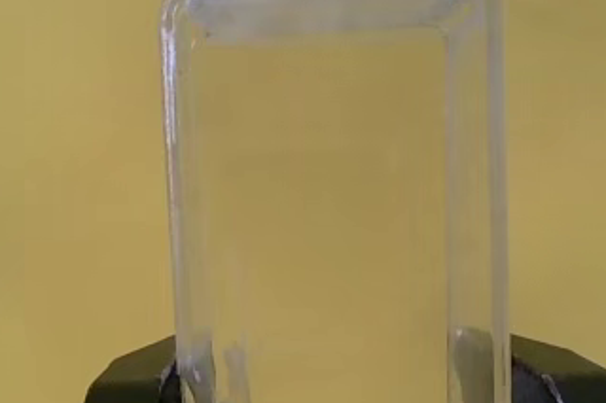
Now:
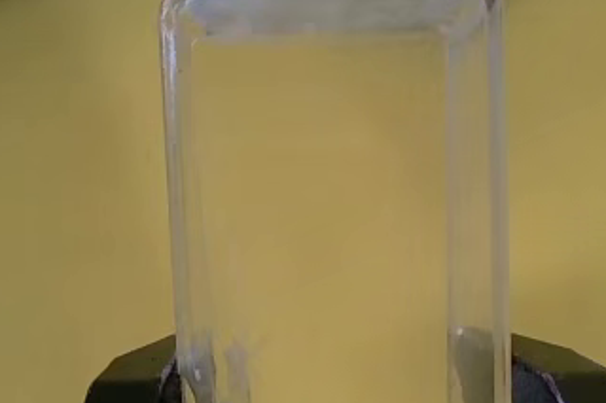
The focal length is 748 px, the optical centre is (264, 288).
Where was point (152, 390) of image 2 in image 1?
on the gripper
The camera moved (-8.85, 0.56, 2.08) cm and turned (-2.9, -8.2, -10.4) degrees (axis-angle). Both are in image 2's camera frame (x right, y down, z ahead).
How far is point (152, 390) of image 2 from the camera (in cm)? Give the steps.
Match in image 1: it moves with the camera, so can't triangulate
Depth by eye ~ 7.6 cm
